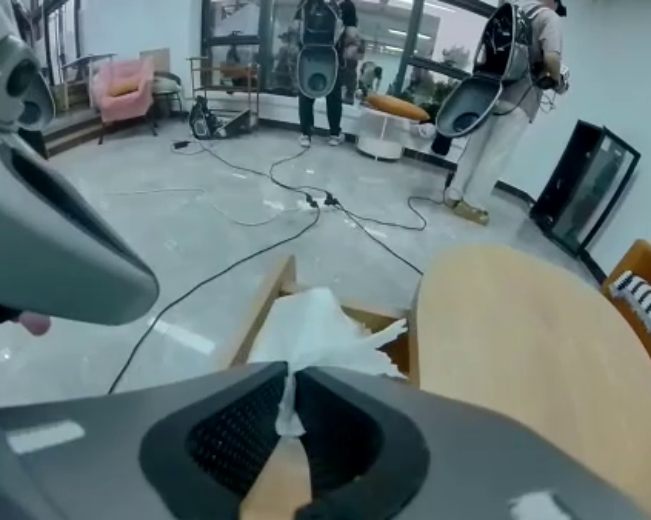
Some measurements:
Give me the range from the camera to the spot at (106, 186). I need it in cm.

99.2

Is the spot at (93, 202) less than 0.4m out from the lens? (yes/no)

no

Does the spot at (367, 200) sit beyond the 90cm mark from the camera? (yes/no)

yes

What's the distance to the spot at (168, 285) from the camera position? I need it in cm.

64.6

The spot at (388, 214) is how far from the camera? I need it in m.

1.272

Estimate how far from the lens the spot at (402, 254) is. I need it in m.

1.014

